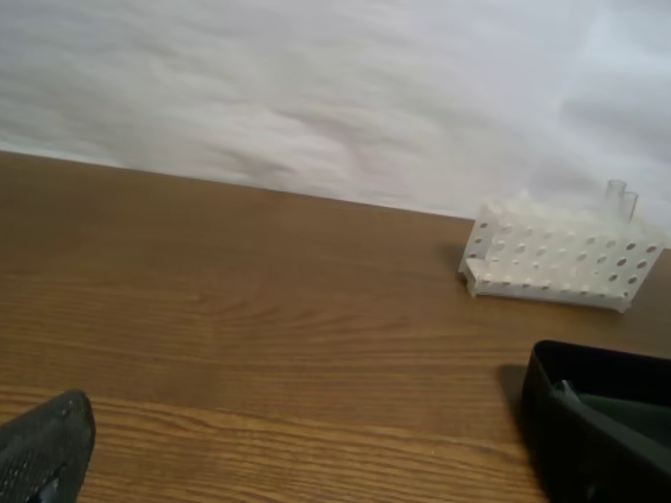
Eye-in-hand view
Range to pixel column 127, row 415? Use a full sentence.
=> The distance from the camera to pixel column 127, row 415 is 28.6 cm.
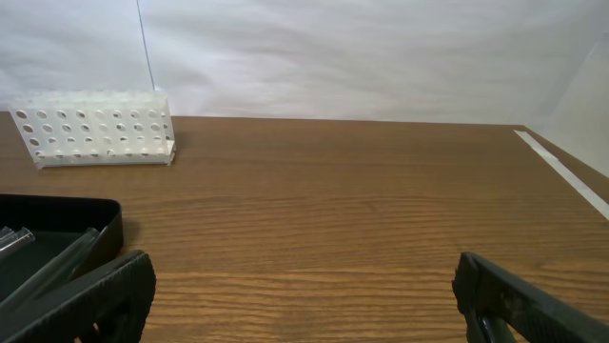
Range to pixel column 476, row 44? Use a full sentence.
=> The distance from the camera to pixel column 476, row 44 is 57.3 cm.
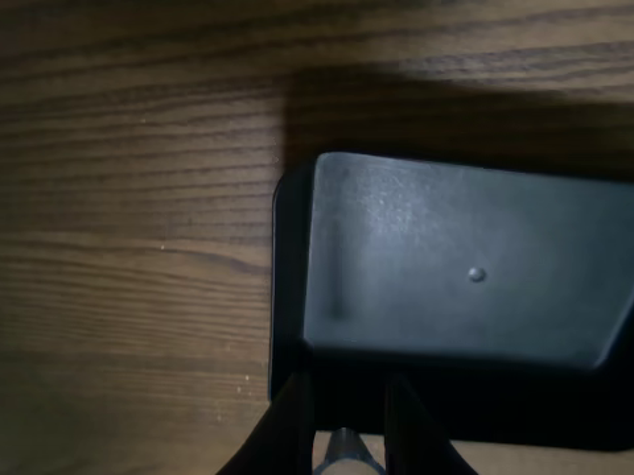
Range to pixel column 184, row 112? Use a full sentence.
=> The distance from the camera to pixel column 184, row 112 is 17.4 cm.
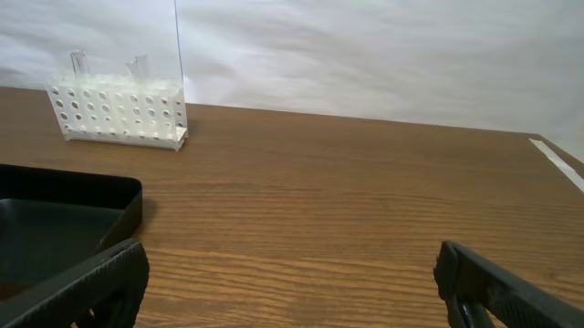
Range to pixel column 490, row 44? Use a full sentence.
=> The distance from the camera to pixel column 490, row 44 is 54.7 cm.
